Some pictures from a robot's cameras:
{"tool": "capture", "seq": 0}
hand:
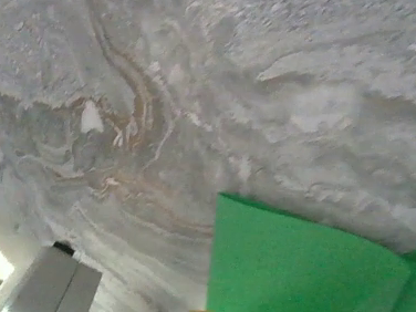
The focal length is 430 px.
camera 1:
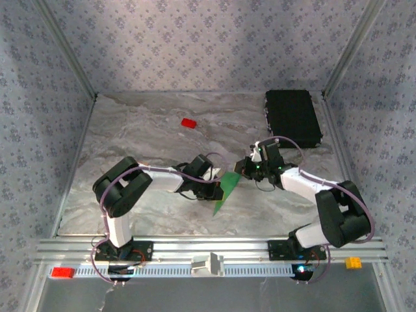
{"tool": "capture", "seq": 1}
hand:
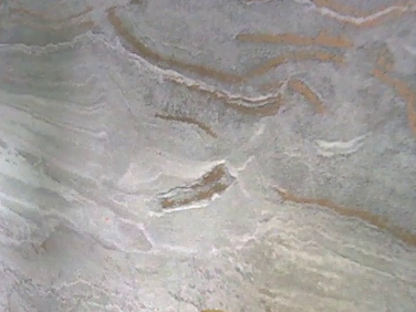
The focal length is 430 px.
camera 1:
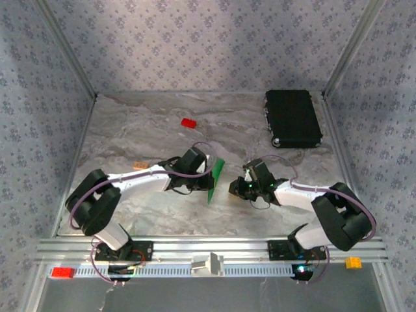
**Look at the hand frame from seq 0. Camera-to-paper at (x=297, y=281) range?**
Close to 144 mm.

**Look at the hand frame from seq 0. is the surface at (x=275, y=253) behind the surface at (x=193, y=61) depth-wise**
no

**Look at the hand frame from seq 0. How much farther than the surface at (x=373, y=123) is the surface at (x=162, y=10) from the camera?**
By about 59 mm.

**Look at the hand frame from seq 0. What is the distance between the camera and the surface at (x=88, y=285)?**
Approximately 141 mm.

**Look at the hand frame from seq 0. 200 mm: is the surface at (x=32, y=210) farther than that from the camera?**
yes

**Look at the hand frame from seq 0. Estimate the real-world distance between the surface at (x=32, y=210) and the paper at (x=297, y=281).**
About 204 mm.

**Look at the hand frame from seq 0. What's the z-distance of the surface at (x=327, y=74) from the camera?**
138 mm.

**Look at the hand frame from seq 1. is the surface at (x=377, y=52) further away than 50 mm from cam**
yes

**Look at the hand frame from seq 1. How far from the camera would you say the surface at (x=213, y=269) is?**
Close to 103 mm.

